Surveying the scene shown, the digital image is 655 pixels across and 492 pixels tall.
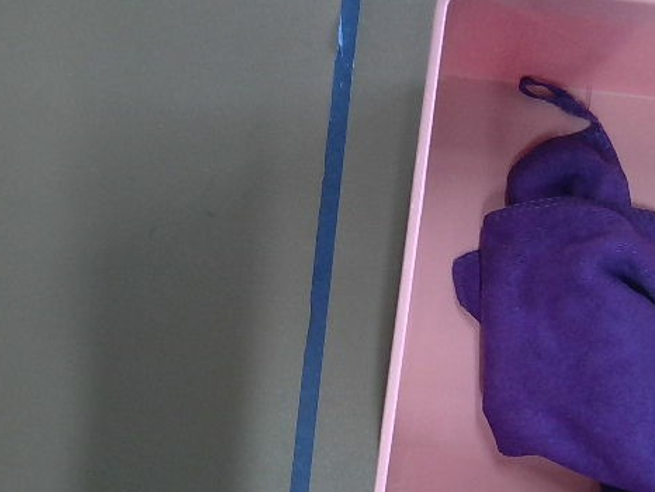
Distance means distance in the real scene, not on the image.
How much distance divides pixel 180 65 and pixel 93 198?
86mm

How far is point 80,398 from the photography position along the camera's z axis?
35.6 centimetres

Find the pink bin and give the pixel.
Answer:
(415, 350)

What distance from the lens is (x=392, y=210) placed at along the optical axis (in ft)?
1.143

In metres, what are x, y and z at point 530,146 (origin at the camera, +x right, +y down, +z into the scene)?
(0.107, -0.052, 0.344)

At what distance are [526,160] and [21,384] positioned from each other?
299mm

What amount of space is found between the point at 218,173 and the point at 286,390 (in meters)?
0.123

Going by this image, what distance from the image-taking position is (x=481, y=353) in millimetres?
347

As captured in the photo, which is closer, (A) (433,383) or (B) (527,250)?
(B) (527,250)

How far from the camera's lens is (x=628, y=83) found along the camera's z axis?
33.2cm

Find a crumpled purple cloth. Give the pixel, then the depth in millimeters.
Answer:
[619, 364], 307 millimeters

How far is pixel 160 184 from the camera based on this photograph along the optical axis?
1.157 ft

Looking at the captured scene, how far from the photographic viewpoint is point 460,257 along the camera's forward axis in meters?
0.345

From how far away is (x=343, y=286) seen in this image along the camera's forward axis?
350 millimetres

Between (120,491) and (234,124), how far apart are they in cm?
21.1

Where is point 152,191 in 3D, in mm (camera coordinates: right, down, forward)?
(-95, -29, 353)

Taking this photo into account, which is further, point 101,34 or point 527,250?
point 101,34

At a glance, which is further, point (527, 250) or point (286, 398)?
point (286, 398)

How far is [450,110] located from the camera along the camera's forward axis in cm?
34.5
